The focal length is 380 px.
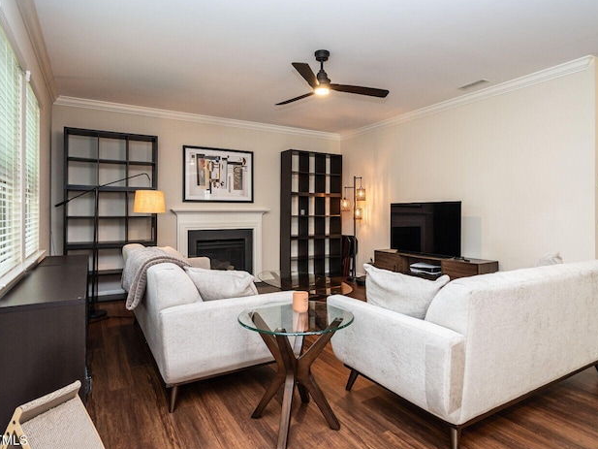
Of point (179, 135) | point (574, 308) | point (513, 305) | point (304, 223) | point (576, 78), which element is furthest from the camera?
point (304, 223)

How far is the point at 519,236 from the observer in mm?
4109

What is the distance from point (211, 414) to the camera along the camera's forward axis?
2.19 metres

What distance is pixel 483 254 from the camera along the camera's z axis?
4.46 meters

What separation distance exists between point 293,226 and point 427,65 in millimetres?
3401

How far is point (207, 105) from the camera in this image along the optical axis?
5030 millimetres

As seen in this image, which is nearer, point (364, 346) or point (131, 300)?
point (364, 346)

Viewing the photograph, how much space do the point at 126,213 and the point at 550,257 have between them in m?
4.55

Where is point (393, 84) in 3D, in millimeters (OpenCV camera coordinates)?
(1040, -1526, 4210)

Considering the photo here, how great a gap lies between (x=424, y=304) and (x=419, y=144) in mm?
3726

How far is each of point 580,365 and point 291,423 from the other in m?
1.79

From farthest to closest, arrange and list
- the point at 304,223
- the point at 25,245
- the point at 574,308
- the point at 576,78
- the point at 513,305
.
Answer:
the point at 304,223 → the point at 576,78 → the point at 25,245 → the point at 574,308 → the point at 513,305

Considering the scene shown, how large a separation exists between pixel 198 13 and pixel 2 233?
1.91 metres

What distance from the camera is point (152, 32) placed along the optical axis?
3.03 metres

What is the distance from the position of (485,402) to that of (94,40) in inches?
147

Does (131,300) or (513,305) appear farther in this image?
(131,300)

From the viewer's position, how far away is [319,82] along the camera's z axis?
325 centimetres

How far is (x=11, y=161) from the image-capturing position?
2351 millimetres

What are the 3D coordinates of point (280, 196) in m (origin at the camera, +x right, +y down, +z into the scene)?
(-0.30, -0.46, 6.33)

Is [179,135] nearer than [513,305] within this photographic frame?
No

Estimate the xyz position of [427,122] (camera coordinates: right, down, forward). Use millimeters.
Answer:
(1723, -1359, 5134)

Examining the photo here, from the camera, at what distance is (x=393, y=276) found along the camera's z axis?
7.13 feet

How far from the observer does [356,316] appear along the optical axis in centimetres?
220
